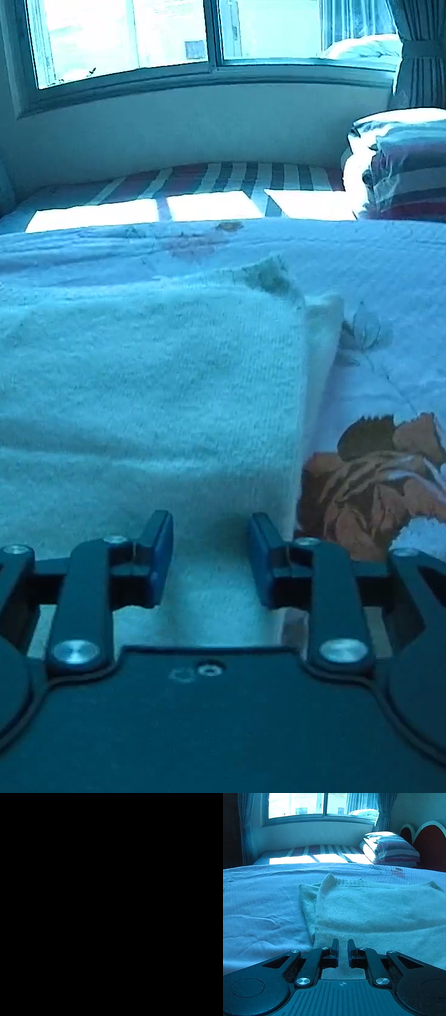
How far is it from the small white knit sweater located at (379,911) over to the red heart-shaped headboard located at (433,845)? Approx. 144.7 centimetres
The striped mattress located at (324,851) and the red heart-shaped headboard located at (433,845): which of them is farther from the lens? The striped mattress
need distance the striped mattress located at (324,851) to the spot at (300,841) Approx. 45.2 centimetres
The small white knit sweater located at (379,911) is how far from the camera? Approx. 23.5 centimetres
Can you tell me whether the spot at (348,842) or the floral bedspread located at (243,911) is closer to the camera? The floral bedspread located at (243,911)
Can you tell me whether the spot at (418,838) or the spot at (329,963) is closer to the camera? The spot at (329,963)
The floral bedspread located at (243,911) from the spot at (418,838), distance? Approx. 181.8 centimetres
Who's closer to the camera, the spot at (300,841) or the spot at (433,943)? The spot at (433,943)
